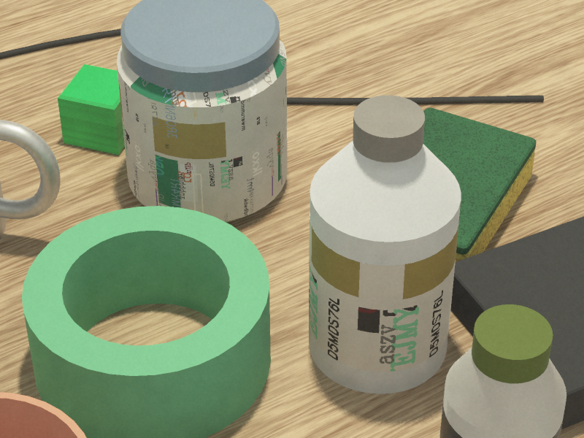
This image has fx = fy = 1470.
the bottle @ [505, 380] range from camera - 0.559 m
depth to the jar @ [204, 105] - 0.714 m
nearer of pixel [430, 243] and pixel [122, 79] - Pixel [430, 243]
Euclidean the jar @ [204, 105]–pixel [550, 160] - 0.211 m
